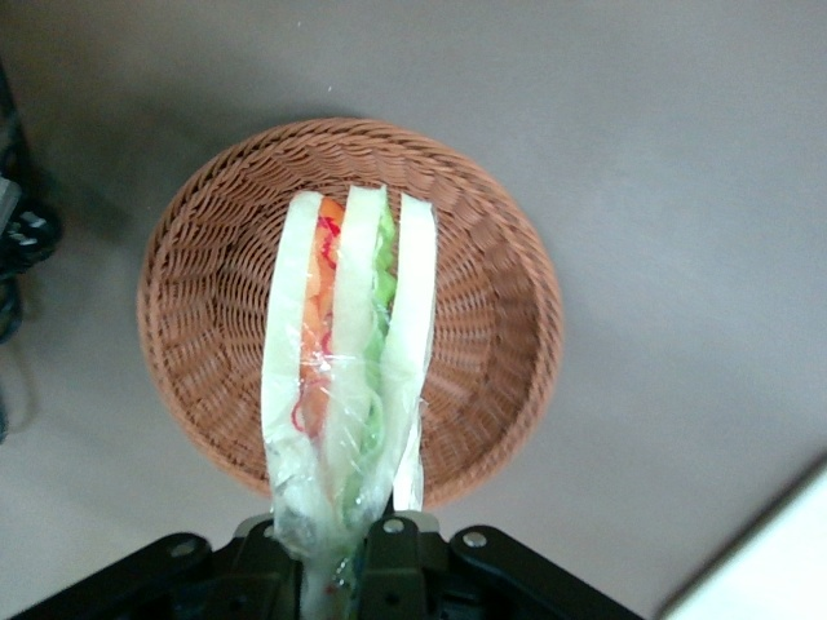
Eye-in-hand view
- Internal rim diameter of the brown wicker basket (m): 0.267 meters
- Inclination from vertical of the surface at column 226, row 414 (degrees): 35°
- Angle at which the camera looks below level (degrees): 72°
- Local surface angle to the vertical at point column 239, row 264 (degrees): 82°
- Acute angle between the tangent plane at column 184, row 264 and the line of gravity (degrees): 29°
